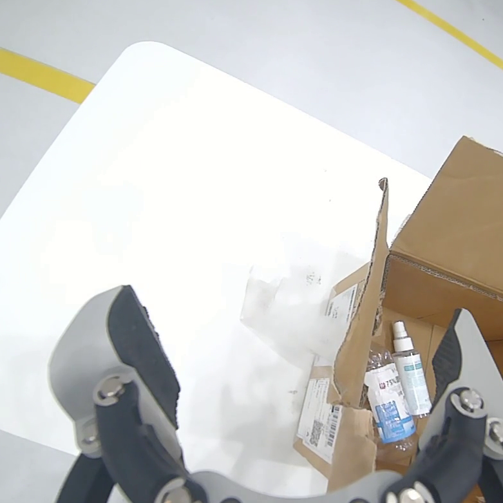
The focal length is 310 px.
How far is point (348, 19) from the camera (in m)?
1.51
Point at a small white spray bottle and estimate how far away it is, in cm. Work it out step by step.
Position in the image: (409, 373)
Edges: (395, 322), (424, 415)
Size in the image = √((424 − 395)² + (415 − 322)²) = 97 px
Physical size ≈ 13.6 cm
Distance from the camera = focal length × physical size / size in the image = 310 × 13.6 / 97 = 43.5 cm
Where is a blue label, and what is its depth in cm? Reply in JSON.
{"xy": [388, 407], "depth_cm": 38.3}
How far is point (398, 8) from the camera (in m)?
1.64
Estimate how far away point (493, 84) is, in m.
1.75
